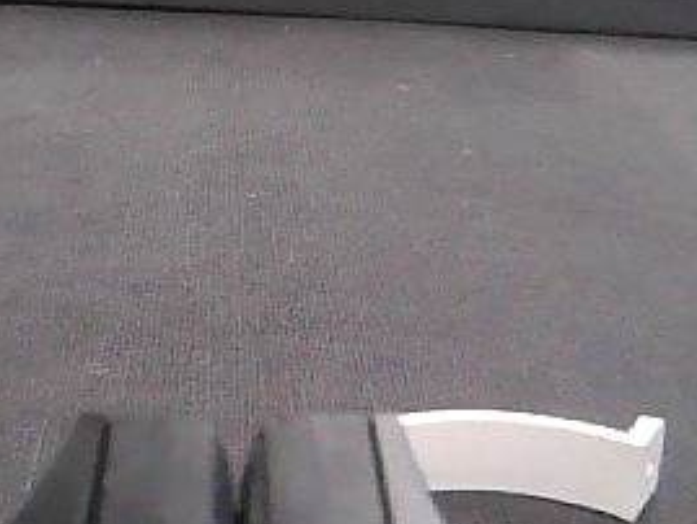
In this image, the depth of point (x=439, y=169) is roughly 66.3 centimeters.
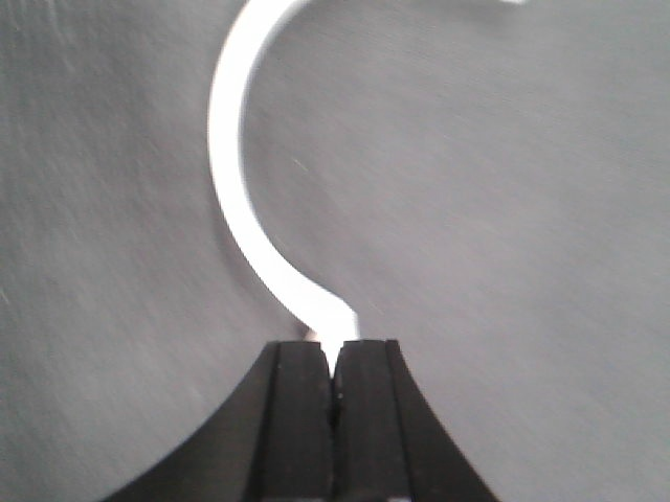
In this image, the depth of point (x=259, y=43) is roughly 19.9 centimeters.
